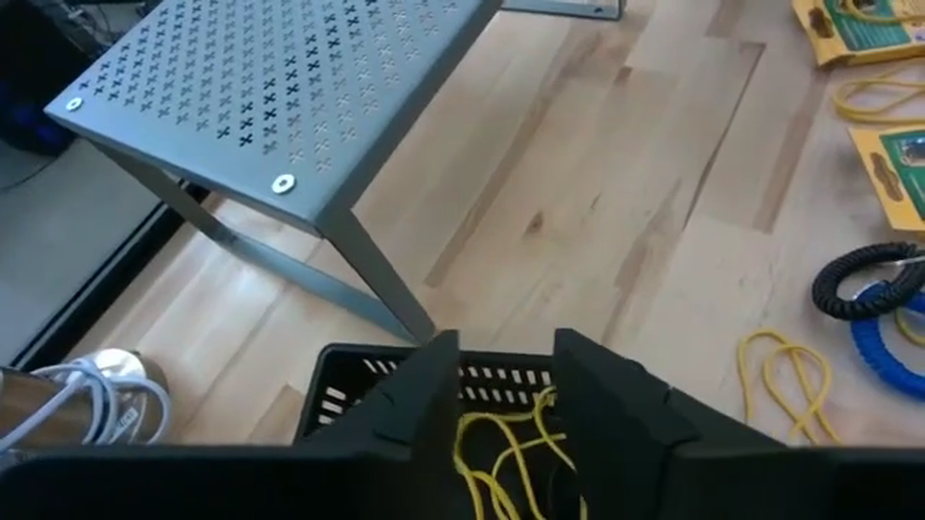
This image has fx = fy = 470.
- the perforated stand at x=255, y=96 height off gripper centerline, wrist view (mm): up 55
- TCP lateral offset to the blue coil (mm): right 179
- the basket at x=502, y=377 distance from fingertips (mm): 119
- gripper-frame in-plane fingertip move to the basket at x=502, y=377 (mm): right 7 and down 72
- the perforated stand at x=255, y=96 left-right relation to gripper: left
